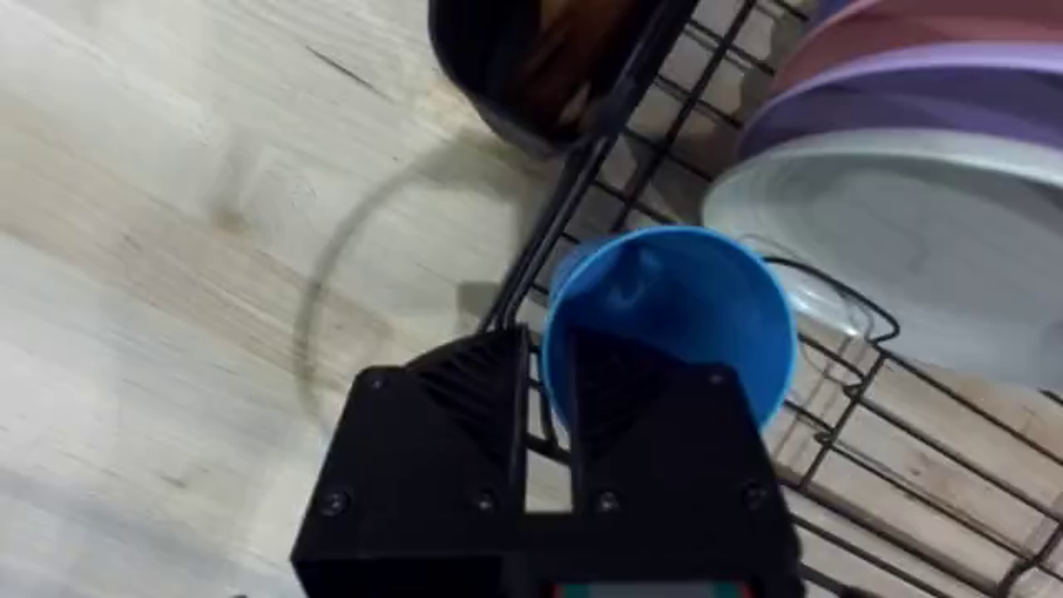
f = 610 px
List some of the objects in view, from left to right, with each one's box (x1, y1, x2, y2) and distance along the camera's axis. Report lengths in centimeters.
1. black wire dish rack: [482, 0, 1063, 598], 33.7 cm
2. wooden utensil: [505, 0, 639, 130], 20.7 cm
3. white plate: [703, 130, 1063, 390], 21.8 cm
4. purple plate: [739, 43, 1063, 158], 15.6 cm

